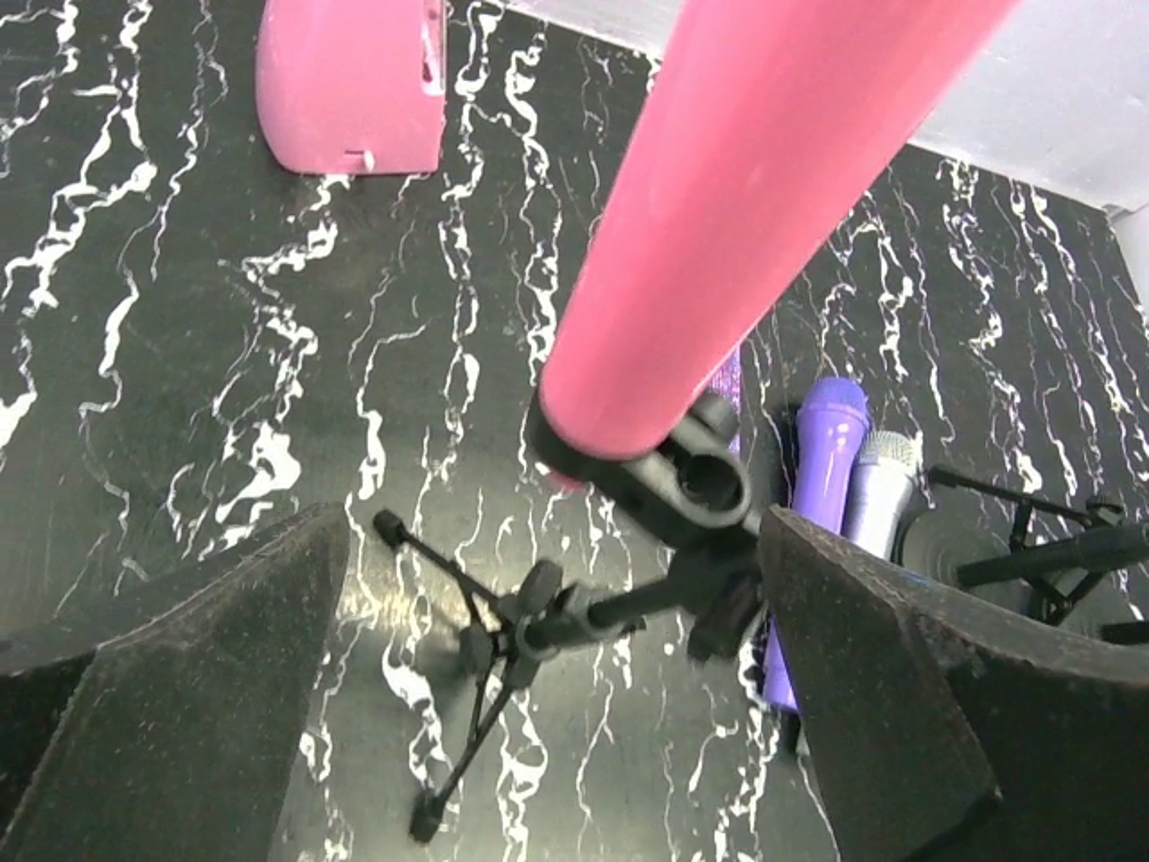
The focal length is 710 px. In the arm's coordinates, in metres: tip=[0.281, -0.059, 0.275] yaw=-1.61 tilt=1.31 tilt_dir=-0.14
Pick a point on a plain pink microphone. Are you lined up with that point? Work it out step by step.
Plain pink microphone: pixel (783, 103)
Spot straight below the gripper: (375, 654)
Error right in the image ≈ -0.002 m
Error up in the image ≈ 0.030 m
Image right, in the arm's axes = (cos(yaw), sin(yaw)) = (cos(-1.61), sin(-1.61)) = (-0.039, -0.999)
Image up, in the arm's axes = (-sin(yaw), cos(yaw)) = (0.999, -0.039)
Move = error right * image right + error up * image up = -0.002 * (-0.039, -0.999) + 0.030 * (0.999, -0.039) = (0.030, 0.001) m
Goal = tip + move = (0.281, -0.059) + (0.030, 0.001) = (0.311, -0.058) m
Distance to move = sqrt(0.030^2 + 0.001^2) = 0.030 m
Lined up (within 0.02 m)? 0.030 >= 0.02, so no
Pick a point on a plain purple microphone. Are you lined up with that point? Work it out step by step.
Plain purple microphone: pixel (832, 417)
Spot straight below the gripper: (375, 654)
Error right in the image ≈ 0.287 m
Error up in the image ≈ 0.166 m
Image right, in the arm's axes = (cos(yaw), sin(yaw)) = (cos(-1.61), sin(-1.61)) = (-0.039, -0.999)
Image up, in the arm's axes = (-sin(yaw), cos(yaw)) = (0.999, -0.039)
Move = error right * image right + error up * image up = 0.287 * (-0.039, -0.999) + 0.166 * (0.999, -0.039) = (0.155, -0.293) m
Goal = tip + move = (0.281, -0.059) + (0.155, -0.293) = (0.436, -0.352) m
Distance to move = sqrt(0.155^2 + (-0.293)^2) = 0.331 m
Lined up (within 0.02 m)? 0.331 >= 0.02, so no
